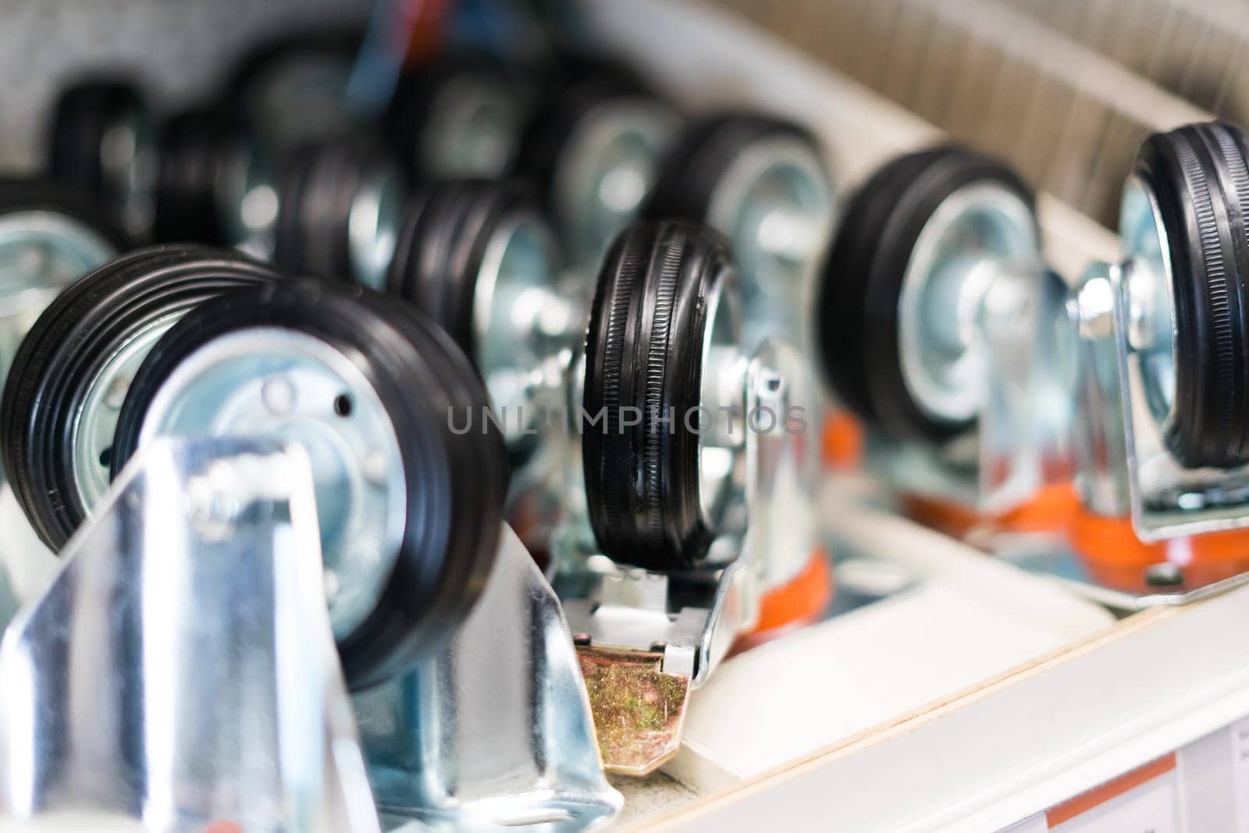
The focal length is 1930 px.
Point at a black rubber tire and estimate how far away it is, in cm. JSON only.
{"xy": [425, 452], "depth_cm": 46.9}
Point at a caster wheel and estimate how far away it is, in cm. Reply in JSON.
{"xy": [350, 445], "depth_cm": 49.4}
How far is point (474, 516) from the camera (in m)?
0.477
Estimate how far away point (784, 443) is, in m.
0.611
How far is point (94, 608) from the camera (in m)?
0.470
